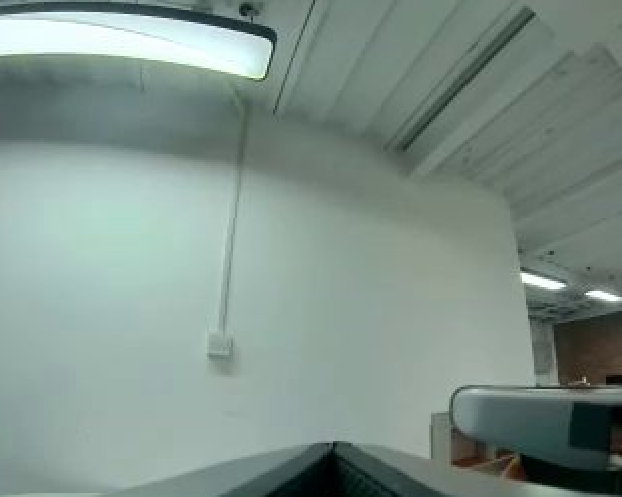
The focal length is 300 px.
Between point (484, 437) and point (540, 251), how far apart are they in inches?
151.94

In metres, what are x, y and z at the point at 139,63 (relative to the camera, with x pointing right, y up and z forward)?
(-0.838, 0.930, 1.311)

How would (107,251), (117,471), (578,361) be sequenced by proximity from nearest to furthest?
(117,471) < (107,251) < (578,361)

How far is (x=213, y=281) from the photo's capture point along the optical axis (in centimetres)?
121.1

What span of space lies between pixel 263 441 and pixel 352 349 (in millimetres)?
542

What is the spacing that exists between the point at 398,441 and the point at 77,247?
162.6 cm

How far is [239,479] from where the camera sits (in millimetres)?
67

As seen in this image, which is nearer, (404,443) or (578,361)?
(404,443)

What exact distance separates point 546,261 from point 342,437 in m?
3.643

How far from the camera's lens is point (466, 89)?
1.400 m

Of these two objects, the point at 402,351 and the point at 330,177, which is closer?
the point at 402,351

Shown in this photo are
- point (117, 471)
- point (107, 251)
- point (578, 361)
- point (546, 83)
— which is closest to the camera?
point (117, 471)

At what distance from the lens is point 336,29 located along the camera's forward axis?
121.1cm

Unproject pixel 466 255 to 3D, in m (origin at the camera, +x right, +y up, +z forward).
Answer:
(0.960, -0.025, 1.744)

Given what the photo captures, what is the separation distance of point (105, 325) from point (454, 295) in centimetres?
170.1

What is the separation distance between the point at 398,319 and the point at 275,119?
125.8cm

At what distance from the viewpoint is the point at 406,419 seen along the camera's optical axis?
1.223m

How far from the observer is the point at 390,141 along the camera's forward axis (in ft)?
5.965

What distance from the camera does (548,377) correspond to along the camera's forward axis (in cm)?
470.2

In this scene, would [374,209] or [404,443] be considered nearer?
[404,443]

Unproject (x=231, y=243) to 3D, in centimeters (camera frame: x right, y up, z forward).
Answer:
(-34.1, 2.5, 129.7)

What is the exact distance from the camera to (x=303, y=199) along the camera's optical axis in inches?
59.14

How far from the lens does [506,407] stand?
0.325 ft
